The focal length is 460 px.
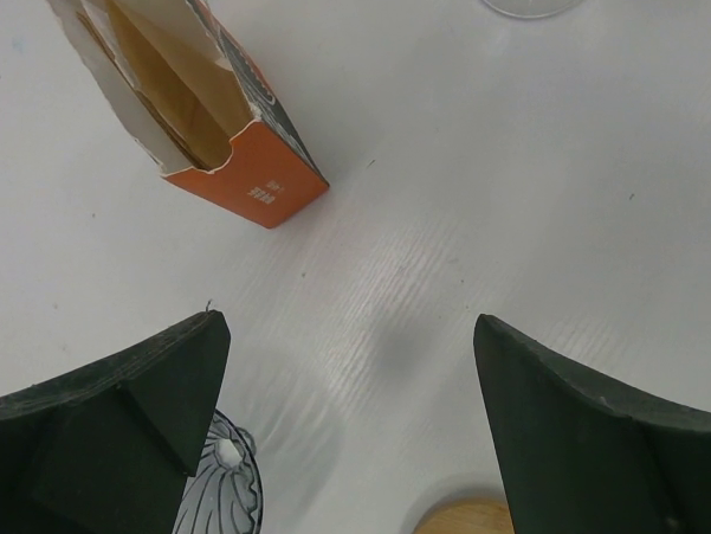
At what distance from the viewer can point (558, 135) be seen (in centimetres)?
30.1

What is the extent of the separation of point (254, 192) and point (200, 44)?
0.251 feet

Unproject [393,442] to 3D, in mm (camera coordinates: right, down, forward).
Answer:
(25, 115, 303)

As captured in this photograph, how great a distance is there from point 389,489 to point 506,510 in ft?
0.242

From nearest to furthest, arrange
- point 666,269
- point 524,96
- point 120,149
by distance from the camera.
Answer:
point 666,269 < point 524,96 < point 120,149

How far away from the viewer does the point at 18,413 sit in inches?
2.59

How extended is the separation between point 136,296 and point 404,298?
0.200 m

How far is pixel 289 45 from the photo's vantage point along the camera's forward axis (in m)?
0.344

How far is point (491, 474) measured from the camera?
0.948 ft

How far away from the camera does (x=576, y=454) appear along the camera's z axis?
0.245 feet

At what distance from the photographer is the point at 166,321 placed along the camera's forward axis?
34.2 centimetres

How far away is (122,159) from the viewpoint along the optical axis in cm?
36.2

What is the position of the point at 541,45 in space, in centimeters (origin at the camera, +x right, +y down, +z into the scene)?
(12.5, -14.9, 30.8)

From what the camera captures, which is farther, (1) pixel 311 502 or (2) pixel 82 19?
(1) pixel 311 502

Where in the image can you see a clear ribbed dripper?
[225, 495]

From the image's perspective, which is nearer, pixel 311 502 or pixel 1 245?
pixel 311 502

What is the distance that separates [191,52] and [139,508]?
0.211 m

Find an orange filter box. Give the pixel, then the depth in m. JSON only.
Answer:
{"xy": [260, 175], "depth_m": 0.242}

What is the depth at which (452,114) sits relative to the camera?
0.316m
